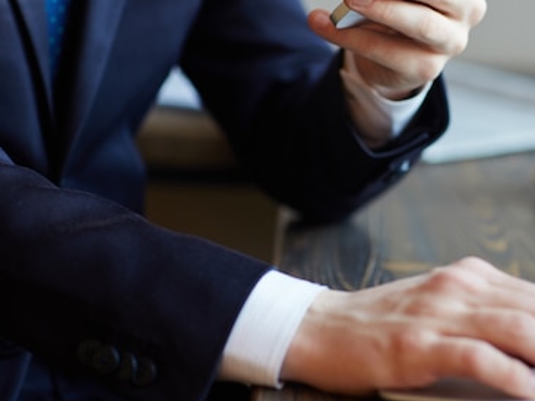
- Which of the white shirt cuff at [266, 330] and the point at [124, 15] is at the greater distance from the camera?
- The point at [124, 15]
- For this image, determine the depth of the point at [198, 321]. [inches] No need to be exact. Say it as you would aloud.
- Forty-seven inches
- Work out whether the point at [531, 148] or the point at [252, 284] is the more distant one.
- The point at [531, 148]
